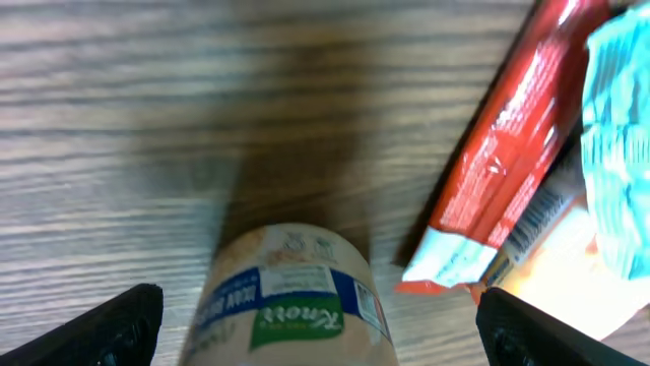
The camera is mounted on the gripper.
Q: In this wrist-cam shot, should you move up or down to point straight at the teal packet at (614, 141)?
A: up
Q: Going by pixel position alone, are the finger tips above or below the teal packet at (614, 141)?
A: below
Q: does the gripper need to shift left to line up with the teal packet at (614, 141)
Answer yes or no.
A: no
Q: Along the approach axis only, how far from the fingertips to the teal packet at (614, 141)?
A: about 1.0 cm
